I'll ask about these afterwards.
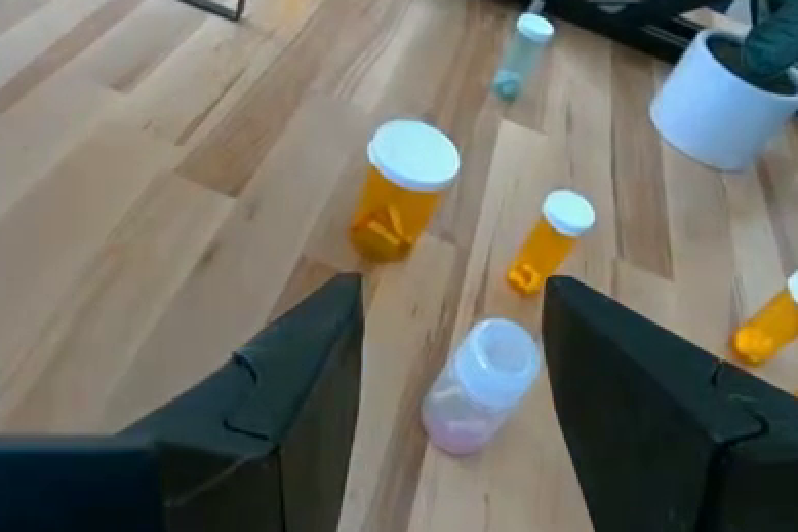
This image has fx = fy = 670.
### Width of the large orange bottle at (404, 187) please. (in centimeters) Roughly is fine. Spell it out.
four centimetres

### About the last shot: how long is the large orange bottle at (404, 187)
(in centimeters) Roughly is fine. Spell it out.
eight centimetres

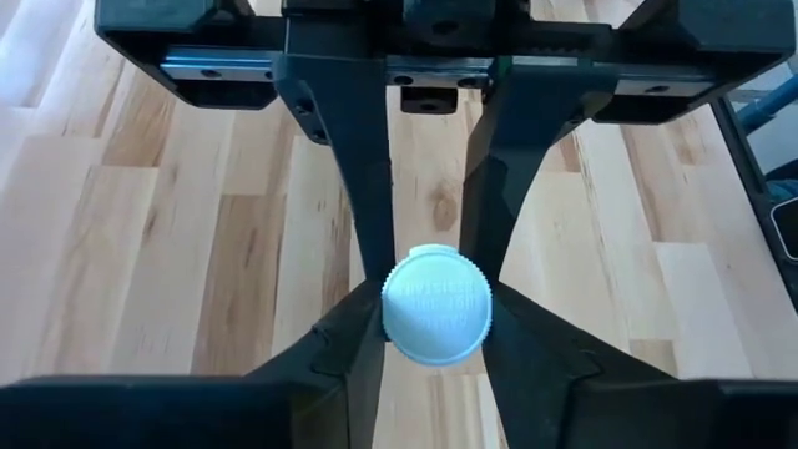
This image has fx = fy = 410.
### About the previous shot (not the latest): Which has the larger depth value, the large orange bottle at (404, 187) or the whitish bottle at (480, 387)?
the large orange bottle

